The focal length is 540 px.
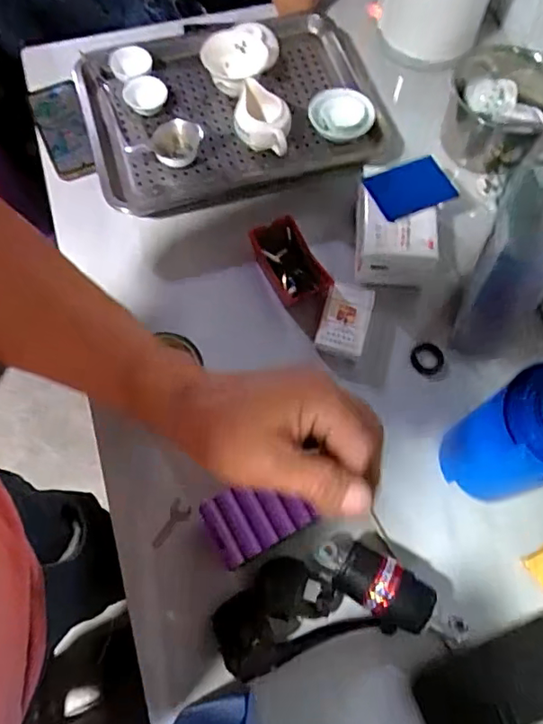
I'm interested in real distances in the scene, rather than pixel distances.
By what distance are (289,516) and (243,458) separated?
9.44 inches

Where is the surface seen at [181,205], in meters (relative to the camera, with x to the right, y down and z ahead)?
(-0.120, -0.208, 0.719)

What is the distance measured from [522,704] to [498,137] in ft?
2.135

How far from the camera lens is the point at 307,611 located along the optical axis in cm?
54.3

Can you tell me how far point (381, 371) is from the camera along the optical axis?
659 mm

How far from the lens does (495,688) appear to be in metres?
0.507

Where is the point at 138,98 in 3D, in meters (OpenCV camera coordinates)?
(-0.183, -0.364, 0.749)

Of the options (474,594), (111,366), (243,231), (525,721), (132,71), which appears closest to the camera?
(111,366)

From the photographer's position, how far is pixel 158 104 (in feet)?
2.438

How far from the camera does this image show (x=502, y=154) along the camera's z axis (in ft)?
2.366

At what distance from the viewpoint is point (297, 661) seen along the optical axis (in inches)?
20.72

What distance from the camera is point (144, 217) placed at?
721 mm

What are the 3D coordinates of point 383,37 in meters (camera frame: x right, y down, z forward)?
(0.173, -0.504, 0.842)

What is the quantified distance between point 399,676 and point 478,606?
110mm

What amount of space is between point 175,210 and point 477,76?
461 mm

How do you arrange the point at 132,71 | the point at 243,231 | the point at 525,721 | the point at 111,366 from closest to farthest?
the point at 111,366 < the point at 525,721 < the point at 243,231 < the point at 132,71

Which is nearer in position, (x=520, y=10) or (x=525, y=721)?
(x=525, y=721)

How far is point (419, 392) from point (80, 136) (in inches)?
22.25

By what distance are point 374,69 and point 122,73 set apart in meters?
0.412

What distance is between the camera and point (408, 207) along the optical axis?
0.651 metres

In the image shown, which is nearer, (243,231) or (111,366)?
(111,366)

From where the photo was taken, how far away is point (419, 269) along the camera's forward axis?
0.656 meters

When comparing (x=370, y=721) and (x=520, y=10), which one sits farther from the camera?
(x=520, y=10)
